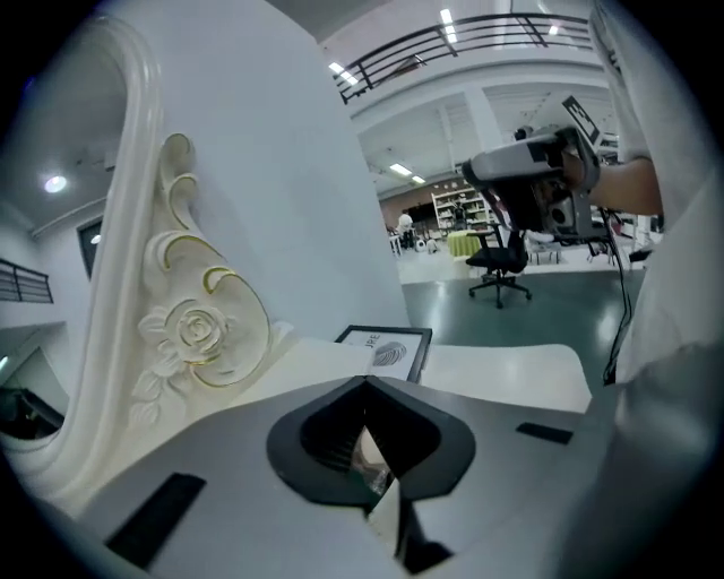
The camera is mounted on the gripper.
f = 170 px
measured depth of the spot at pixel <436, 338>	134.3 centimetres.
depth difference (the spot at pixel <389, 170> farther than the spot at pixel <286, 286>)	336.0 centimetres.
est. distance the spot at pixel <345, 241> to the spot at pixel <286, 286>	21.0 centimetres.
the spot at pixel <345, 241> compared to the spot at pixel <336, 373>, nearer	The spot at pixel <336, 373>.
range to the spot at pixel <446, 310>	163.0 centimetres.
